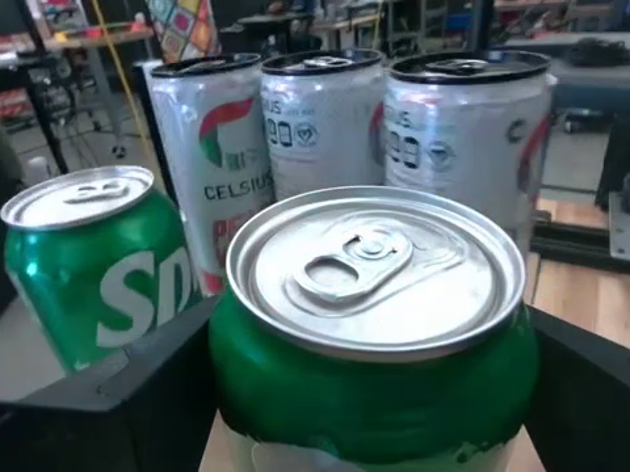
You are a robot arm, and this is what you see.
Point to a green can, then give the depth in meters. (374, 327), 0.07 m
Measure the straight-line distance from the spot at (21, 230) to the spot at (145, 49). Approx. 4.13 m.
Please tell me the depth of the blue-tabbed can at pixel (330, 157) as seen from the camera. I can't find the blue-tabbed can in this picture.
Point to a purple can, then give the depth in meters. There isn't a purple can in this view.
